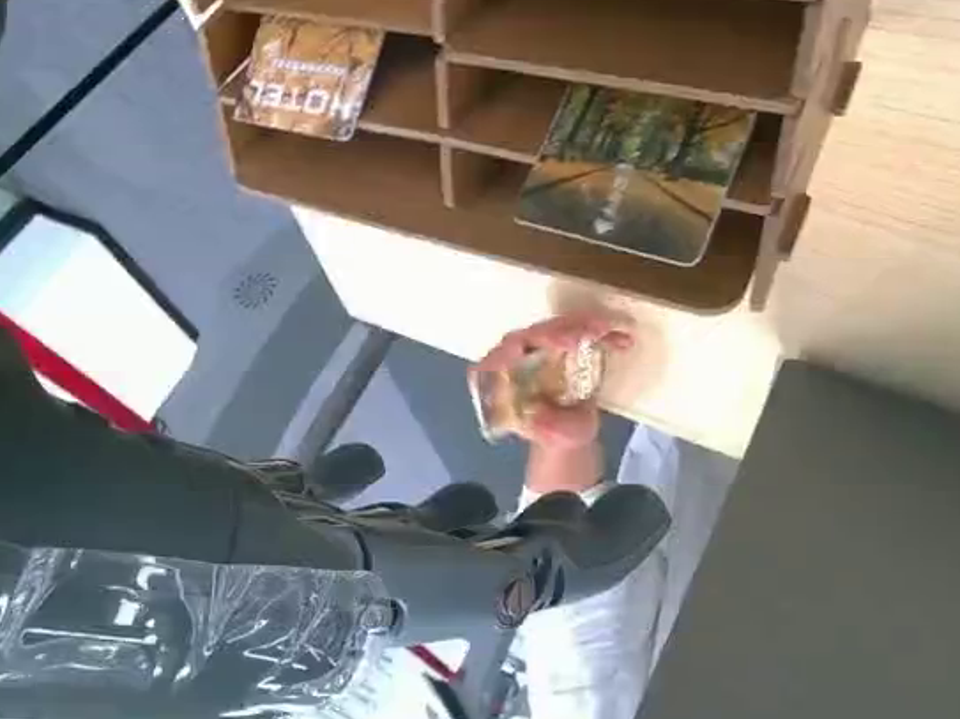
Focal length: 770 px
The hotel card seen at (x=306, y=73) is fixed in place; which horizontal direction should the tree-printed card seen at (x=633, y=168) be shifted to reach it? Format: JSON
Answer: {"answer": "left"}
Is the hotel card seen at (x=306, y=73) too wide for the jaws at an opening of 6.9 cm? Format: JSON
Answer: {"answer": false}
